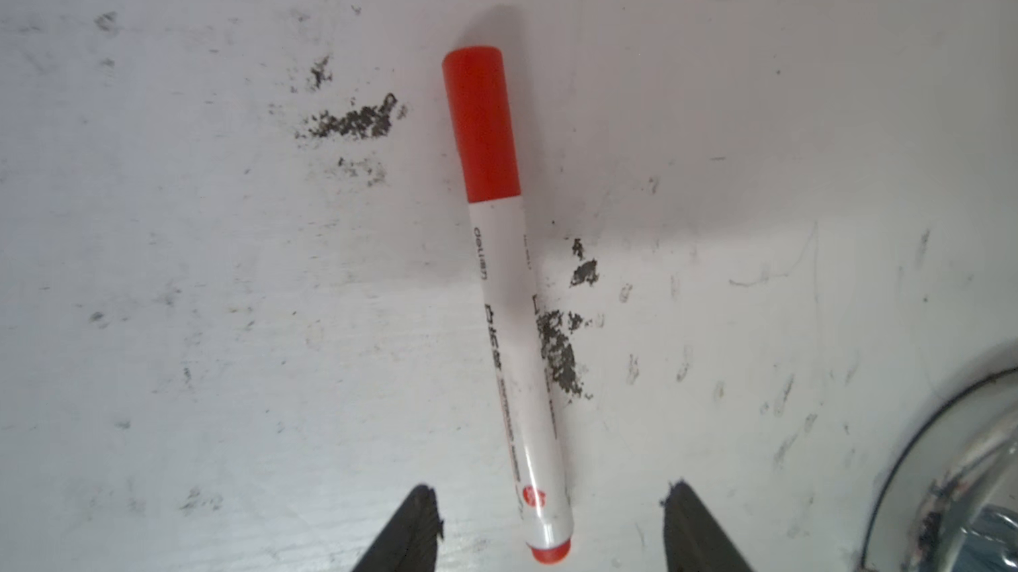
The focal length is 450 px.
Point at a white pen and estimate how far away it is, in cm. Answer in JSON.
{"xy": [517, 341], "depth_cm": 13.3}
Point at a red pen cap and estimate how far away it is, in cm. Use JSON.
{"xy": [482, 123], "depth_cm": 12.3}
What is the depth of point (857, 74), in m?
0.156
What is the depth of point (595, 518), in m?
0.156
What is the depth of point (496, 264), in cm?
12.9
